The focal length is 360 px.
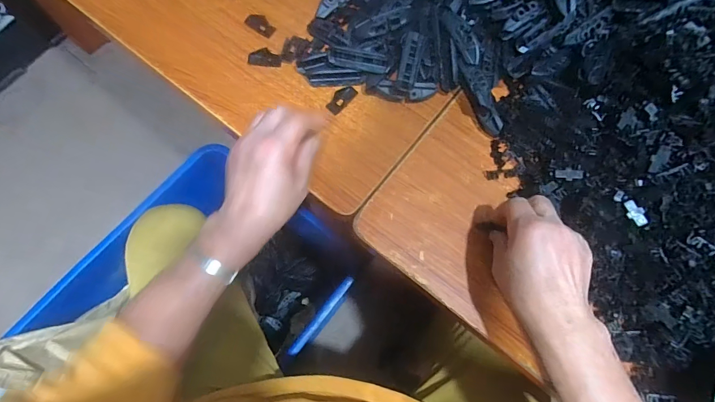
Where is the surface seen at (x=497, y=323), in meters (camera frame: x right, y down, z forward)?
(0.145, 0.126, 0.378)

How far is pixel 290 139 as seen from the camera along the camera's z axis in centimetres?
32.0

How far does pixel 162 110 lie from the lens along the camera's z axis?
1264 mm

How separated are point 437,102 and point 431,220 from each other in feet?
0.50

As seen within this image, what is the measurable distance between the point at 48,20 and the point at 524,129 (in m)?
1.45

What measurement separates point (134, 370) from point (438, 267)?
0.952 feet

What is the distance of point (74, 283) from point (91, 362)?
1.702 feet

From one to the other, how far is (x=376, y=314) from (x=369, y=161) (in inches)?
23.67

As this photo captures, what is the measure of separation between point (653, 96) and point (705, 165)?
8.2 cm

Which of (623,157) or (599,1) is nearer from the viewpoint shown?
(623,157)

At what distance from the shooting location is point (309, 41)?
46.8 centimetres

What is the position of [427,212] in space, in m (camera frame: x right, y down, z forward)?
(0.078, 0.012, 0.410)

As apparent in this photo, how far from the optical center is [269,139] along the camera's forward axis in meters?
0.31

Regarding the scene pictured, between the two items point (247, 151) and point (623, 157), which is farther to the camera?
point (623, 157)

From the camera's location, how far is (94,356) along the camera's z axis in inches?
10.61

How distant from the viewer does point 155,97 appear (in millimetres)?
1250

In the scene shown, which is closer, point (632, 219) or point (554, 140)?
point (632, 219)

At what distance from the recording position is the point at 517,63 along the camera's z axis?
433mm

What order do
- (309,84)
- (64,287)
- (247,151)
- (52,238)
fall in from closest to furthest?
(247,151) → (309,84) → (64,287) → (52,238)

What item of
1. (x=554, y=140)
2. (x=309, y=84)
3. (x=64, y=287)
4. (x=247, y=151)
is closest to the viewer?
(x=247, y=151)

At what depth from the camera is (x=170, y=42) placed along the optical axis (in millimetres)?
478

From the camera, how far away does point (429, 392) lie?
0.48m

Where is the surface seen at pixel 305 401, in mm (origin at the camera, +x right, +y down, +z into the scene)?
(-63, 241, 433)
